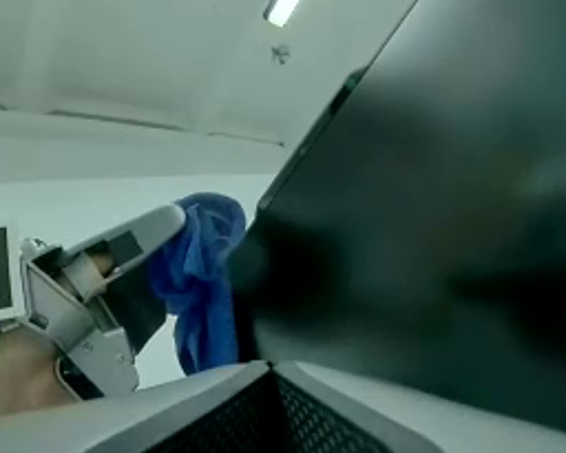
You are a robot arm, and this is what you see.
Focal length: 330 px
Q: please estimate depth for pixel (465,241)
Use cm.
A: 14.6 centimetres, roughly.
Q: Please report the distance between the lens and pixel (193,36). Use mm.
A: 2401 millimetres or so.
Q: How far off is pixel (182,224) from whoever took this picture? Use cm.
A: 25.2 centimetres from the camera.
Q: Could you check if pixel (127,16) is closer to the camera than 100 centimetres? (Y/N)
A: N
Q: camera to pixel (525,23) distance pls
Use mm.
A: Pixel (525,23) sits about 113 millimetres away.
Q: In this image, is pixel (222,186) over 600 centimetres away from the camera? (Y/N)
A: N
